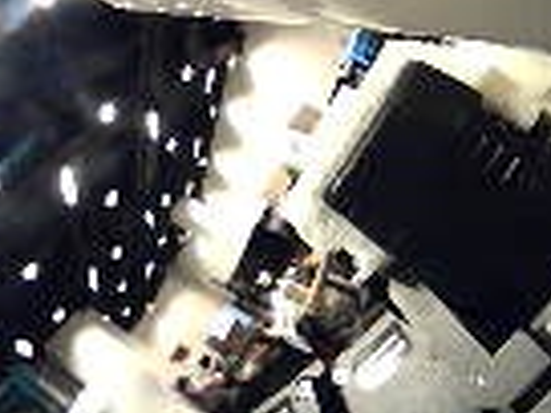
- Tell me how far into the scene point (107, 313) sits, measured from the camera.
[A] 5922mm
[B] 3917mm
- A
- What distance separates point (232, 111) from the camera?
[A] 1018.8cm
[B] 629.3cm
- B
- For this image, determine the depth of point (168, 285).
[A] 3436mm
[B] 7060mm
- B
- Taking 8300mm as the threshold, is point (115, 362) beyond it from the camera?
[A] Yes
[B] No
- B
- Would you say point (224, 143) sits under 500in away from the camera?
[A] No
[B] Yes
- B
